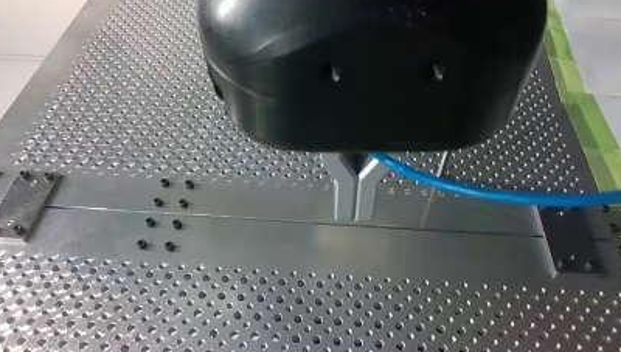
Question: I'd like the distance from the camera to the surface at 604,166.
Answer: Around 602 mm

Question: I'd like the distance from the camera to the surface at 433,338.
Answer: Around 453 mm

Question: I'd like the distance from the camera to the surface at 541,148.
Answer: Around 623 mm

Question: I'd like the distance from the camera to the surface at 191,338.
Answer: Around 450 mm

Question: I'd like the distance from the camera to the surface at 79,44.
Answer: Around 777 mm

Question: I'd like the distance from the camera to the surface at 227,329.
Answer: Around 456 mm

